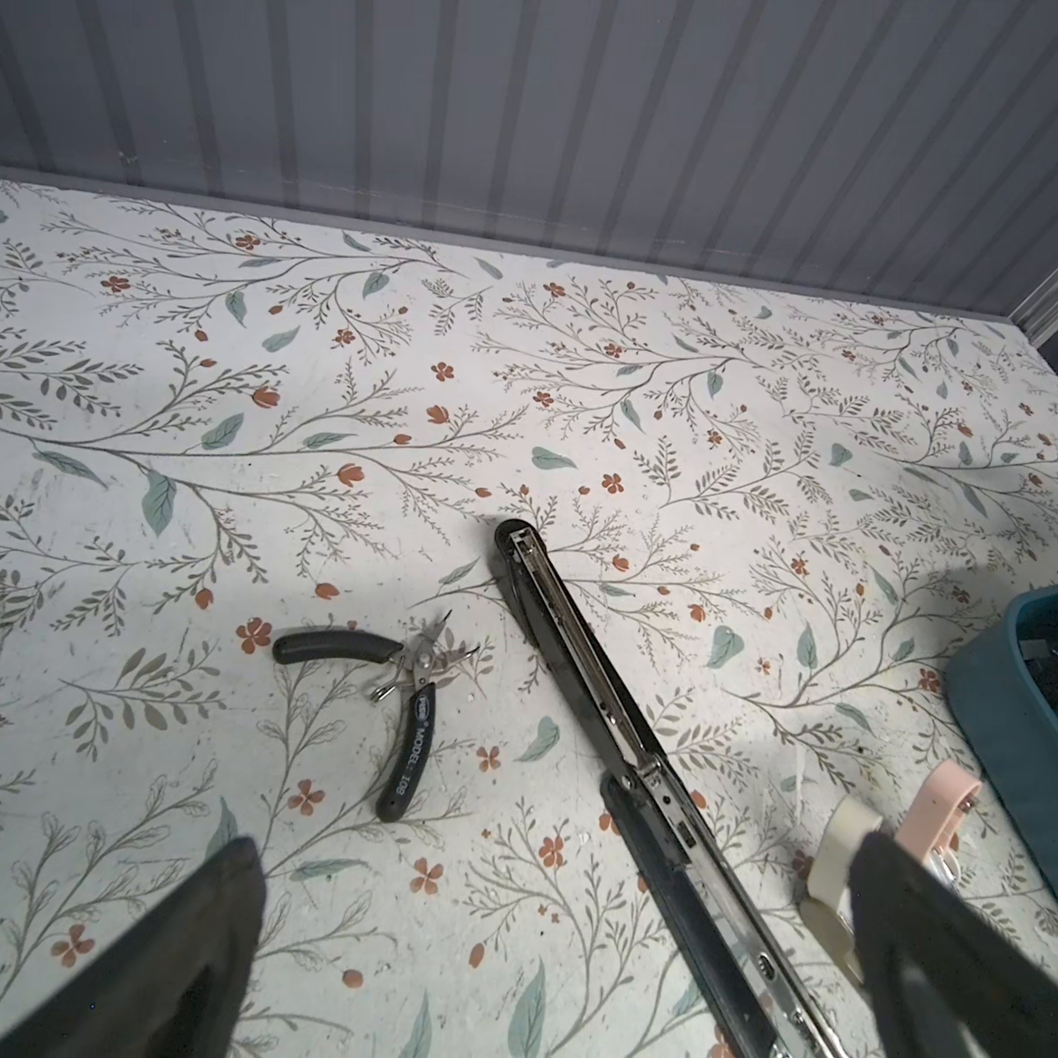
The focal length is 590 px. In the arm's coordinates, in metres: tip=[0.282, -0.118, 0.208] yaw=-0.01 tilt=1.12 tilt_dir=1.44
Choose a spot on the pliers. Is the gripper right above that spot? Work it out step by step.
Pliers: pixel (422, 663)
Spot straight below the gripper: (433, 955)
Error right in the image ≈ -0.019 m
Error up in the image ≈ 0.114 m
Image right, in the arm's axes = (cos(yaw), sin(yaw)) = (cos(-0.01), sin(-0.01)) = (1.000, -0.010)
Image up, in the arm's axes = (-sin(yaw), cos(yaw)) = (0.010, 1.000)
Move = error right * image right + error up * image up = -0.019 * (1.000, -0.010) + 0.114 * (0.010, 1.000) = (-0.018, 0.114) m
New position = tip + move = (0.282, -0.118) + (-0.018, 0.114) = (0.264, -0.004) m
Distance to move = sqrt((-0.018)^2 + 0.114^2) = 0.115 m
Lined up (within 0.02 m)? 0.115 >= 0.02, so no
